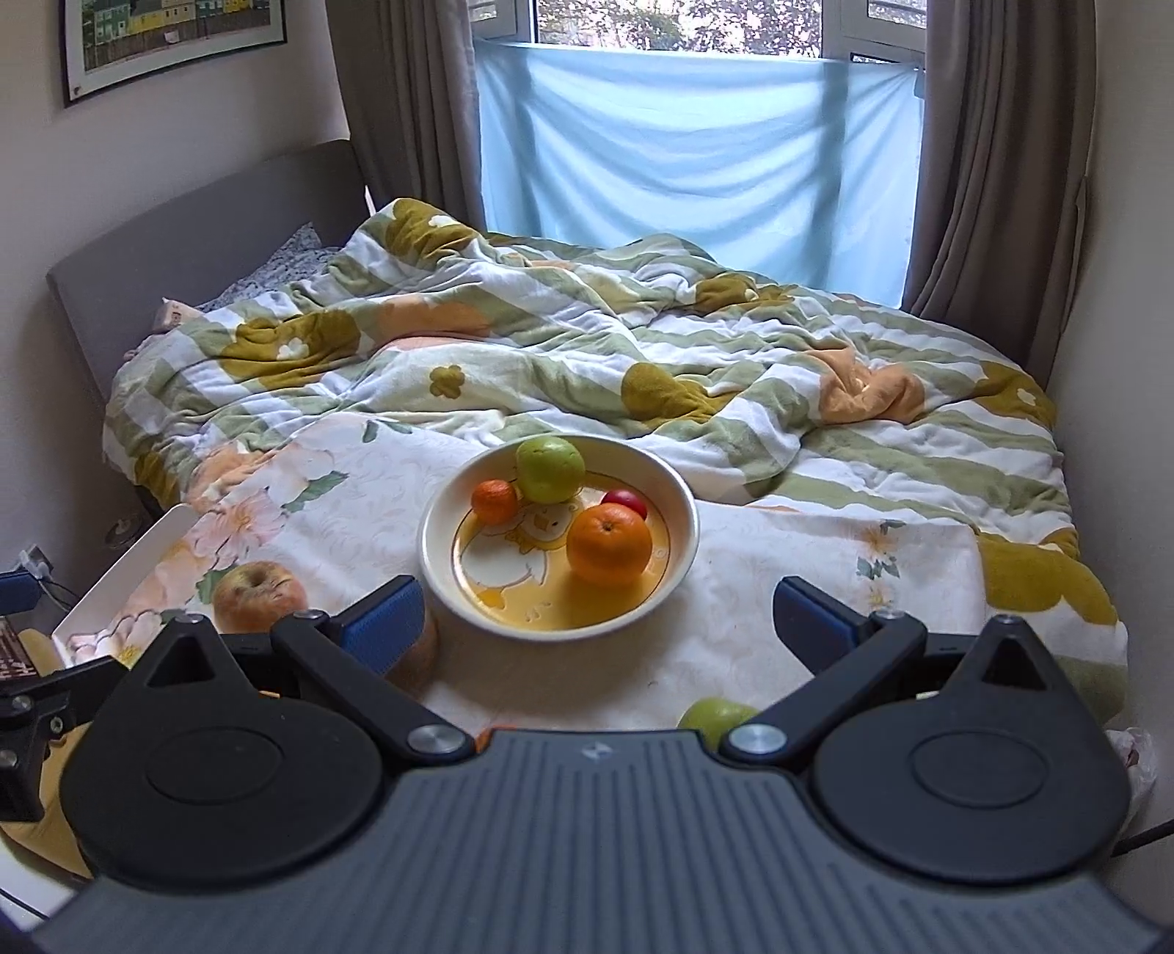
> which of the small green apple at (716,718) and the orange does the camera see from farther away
The orange
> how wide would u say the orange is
5.6cm
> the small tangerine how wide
3.6cm
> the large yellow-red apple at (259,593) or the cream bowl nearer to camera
The large yellow-red apple
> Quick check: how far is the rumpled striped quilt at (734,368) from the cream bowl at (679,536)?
60.3cm
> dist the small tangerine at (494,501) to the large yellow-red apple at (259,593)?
18.4cm
